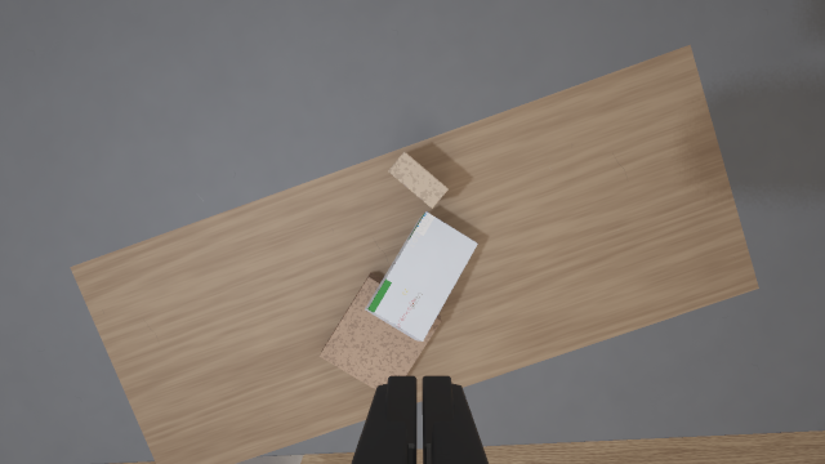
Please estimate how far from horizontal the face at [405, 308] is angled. About 19 degrees.
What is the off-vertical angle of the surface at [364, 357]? About 90 degrees.
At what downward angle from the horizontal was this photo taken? About 83 degrees.
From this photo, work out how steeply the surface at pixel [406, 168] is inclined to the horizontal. About 0 degrees.
